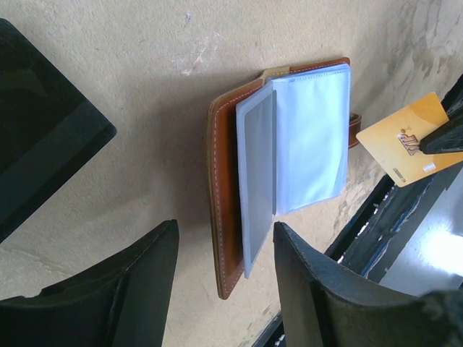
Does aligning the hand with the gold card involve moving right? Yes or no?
Yes.
